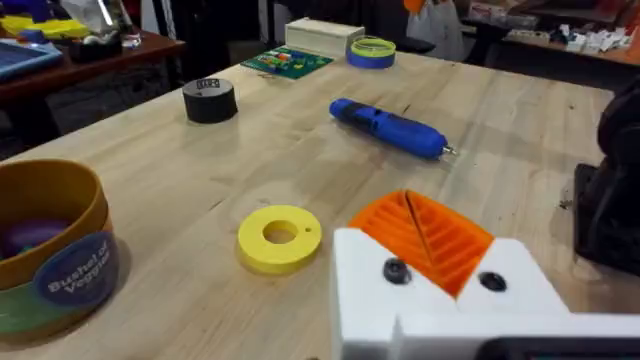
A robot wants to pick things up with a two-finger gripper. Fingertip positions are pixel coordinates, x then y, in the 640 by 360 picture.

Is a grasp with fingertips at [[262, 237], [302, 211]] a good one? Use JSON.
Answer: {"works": false, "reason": "finger_hits_object"}

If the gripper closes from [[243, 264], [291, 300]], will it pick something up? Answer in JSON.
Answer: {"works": false, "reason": "finger_hits_object"}

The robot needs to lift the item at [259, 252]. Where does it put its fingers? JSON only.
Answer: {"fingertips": [[277, 241], [336, 247]]}

